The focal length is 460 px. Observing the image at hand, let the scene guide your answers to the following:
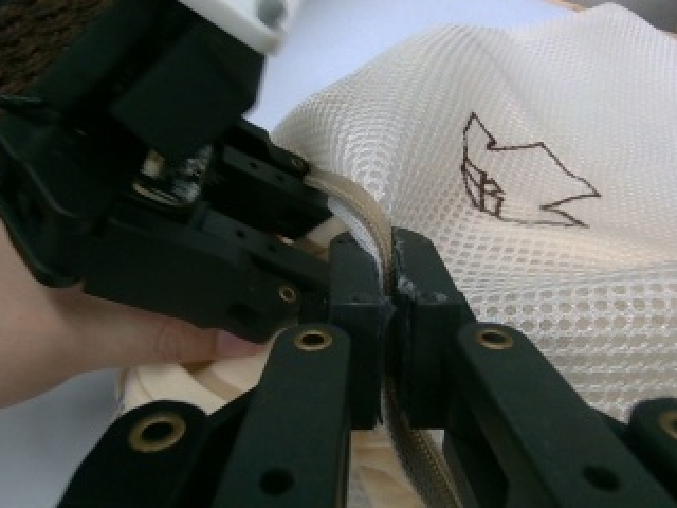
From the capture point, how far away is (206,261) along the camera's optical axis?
11.5 cm

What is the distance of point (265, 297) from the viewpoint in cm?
12.6

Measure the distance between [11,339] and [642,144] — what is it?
298 millimetres

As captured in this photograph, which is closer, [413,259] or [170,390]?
[413,259]

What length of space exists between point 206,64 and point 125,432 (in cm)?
7.1

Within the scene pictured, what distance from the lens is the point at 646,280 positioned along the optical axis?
0.353 ft

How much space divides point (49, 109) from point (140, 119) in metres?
0.024

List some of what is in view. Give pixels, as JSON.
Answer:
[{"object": "mesh bag", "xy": [644, 212]}]

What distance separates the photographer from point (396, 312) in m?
0.089

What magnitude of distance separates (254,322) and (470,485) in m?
0.078

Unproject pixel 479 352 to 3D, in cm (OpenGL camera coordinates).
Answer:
(2.2, -1.5, -7.0)

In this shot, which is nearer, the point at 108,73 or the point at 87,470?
the point at 87,470

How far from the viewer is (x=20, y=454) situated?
212mm

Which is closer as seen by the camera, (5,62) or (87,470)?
(87,470)

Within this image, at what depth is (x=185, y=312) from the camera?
124 millimetres

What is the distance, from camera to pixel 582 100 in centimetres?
25.9

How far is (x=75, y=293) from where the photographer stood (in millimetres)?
132

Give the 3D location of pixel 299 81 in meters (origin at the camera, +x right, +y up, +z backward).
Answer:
(-0.028, 0.124, -0.332)
